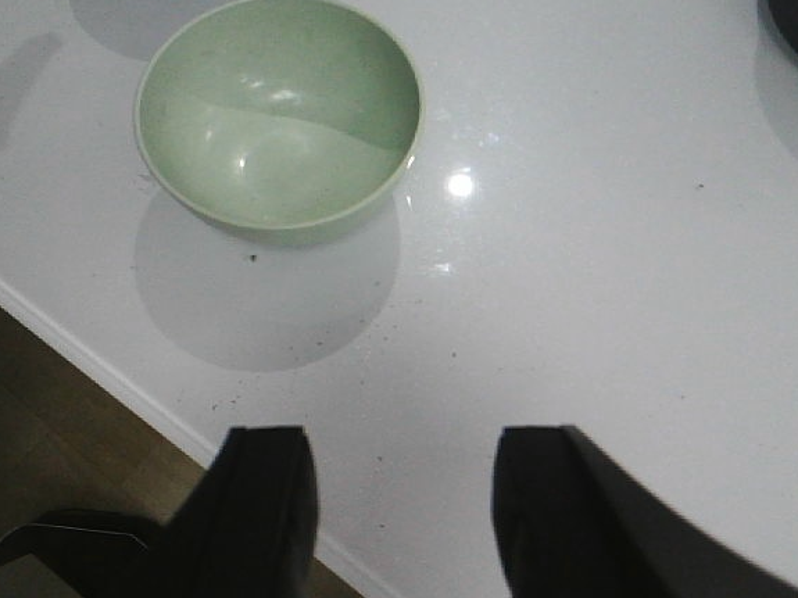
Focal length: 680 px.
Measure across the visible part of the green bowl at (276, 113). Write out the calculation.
Physical size: about 12.7 cm
Opposite edges: (135, 112), (421, 112)
Size in the image = 421 - 135 = 286 px
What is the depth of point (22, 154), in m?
0.37
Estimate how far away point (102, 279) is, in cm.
34.4
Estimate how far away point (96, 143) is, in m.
0.38
